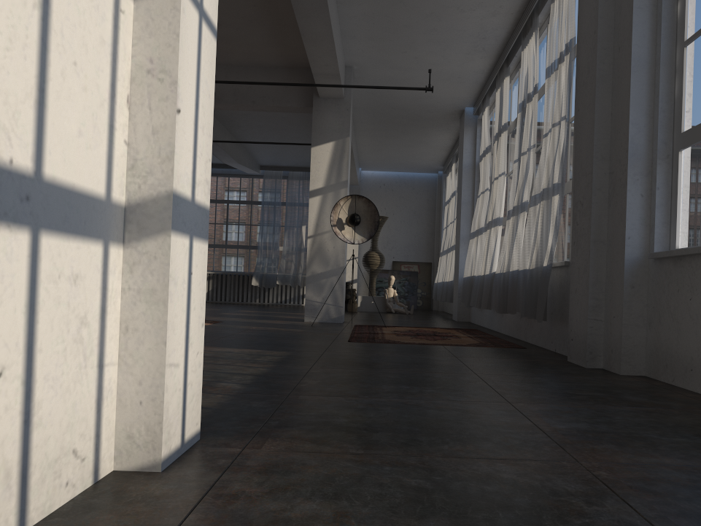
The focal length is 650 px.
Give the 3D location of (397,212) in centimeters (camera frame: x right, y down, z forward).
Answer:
(137, -147, 1889)

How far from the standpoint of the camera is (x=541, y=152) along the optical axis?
6858 millimetres

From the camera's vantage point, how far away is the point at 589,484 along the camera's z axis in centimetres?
182

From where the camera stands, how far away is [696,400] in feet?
11.2

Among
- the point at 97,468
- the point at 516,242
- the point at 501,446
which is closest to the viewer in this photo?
the point at 97,468

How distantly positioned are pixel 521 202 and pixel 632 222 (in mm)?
2969

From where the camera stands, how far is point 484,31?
8452 millimetres

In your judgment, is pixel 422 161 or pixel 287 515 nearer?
pixel 287 515

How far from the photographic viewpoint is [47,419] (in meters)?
1.47

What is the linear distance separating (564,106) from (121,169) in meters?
5.18

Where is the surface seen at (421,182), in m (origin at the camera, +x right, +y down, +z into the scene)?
(2.10, -2.37, 18.91)

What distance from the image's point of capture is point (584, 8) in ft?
17.4

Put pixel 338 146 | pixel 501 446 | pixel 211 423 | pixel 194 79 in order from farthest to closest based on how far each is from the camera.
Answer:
pixel 338 146, pixel 211 423, pixel 501 446, pixel 194 79

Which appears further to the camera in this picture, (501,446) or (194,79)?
(501,446)

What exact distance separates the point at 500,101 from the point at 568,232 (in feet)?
12.5

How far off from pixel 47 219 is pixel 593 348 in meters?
4.28

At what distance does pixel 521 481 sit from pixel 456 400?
1367mm

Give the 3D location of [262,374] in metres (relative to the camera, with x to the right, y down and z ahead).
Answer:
(-0.53, 0.67, 3.91)

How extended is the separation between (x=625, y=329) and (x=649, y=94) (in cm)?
168

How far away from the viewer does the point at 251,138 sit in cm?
1543

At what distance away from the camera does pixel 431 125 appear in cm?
1334

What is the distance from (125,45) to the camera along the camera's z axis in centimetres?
185
